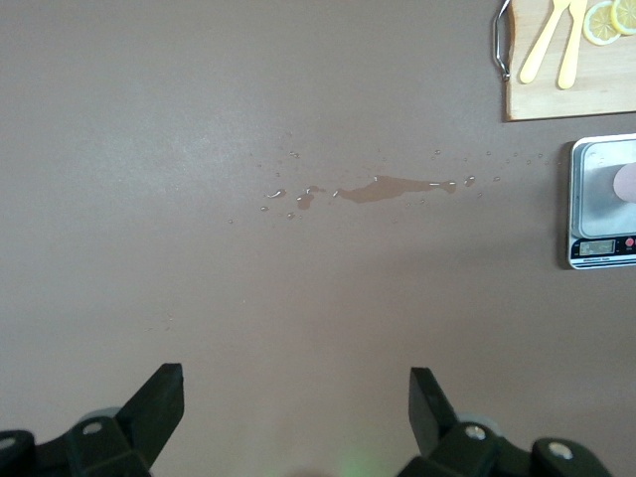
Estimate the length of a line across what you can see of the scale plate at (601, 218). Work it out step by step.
True size ≈ 20.0 cm
Edge pixels: (602, 137), (602, 266)
Size in the image = 266 - 137 = 129 px
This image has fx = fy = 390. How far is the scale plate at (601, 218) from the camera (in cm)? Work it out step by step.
Depth = focal length · true size / size in the image = 390 · 20.0 / 129 = 60.5 cm
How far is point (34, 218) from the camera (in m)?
0.607
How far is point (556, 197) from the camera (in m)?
0.607
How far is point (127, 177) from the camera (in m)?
0.597
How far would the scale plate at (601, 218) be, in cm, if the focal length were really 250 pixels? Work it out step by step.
Depth = focal length · true size / size in the image = 250 · 20.0 / 129 = 38.8 cm
